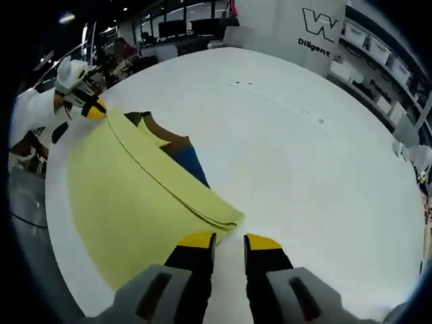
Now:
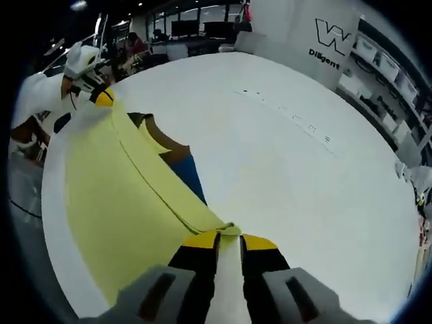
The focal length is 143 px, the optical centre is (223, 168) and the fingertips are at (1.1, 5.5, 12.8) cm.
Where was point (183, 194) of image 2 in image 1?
[186, 181]
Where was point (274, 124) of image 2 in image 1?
[267, 111]
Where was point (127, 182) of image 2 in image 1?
[129, 176]
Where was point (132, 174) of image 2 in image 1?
[135, 170]
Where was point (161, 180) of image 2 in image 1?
[163, 170]
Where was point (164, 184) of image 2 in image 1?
[166, 174]
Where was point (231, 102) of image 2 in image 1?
[224, 94]
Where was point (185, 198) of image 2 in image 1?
[188, 184]
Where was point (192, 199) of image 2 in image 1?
[195, 185]
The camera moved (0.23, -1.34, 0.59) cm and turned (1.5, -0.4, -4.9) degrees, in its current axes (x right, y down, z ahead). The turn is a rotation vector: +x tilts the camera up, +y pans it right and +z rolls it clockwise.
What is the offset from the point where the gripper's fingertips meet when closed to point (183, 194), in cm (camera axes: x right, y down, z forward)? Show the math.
Same point in image 1: (186, 181)
Lens distortion: too large to triangulate
Depth ≈ 15.3 cm
Right of the camera ≈ -4.4 cm
Down from the camera ≈ 2.9 cm
From the fingertips = (right, down, depth) - fingertips = (-4.4, 2.9, 15.3) - (1.1, 5.5, 12.8) = (-5.5, -2.6, 2.5) cm
Between the fingers? no
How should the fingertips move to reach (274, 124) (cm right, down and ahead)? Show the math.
Same point in image 1: (267, 111)
Lens distortion: small
With the camera's turn undone = (267, 111) rotated by (-1.5, 0.4, 4.9) degrees = (272, 119)
Disparity in y = 119 - 124 = -5 px, too small to triangulate
Depth ≈ 24.3 cm
Right of the camera ≈ 9.3 cm
Down from the camera ≈ -8.1 cm
From the fingertips = (right, down, depth) - fingertips = (9.3, -8.1, 24.3) - (1.1, 5.5, 12.8) = (8.2, -13.6, 11.5) cm
Between the fingers? no
